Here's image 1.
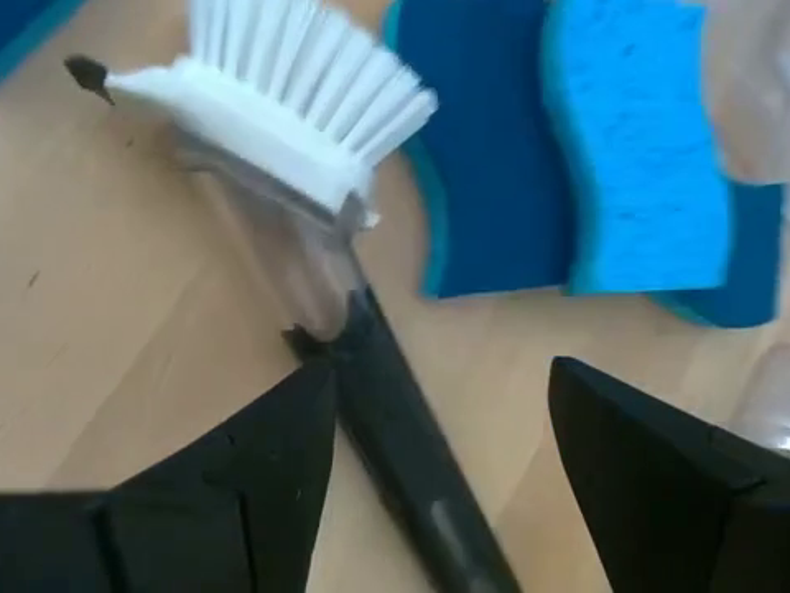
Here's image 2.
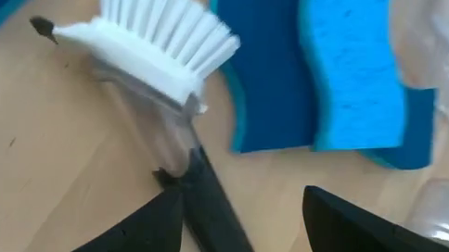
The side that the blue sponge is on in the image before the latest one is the right.
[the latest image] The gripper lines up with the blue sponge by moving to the right.
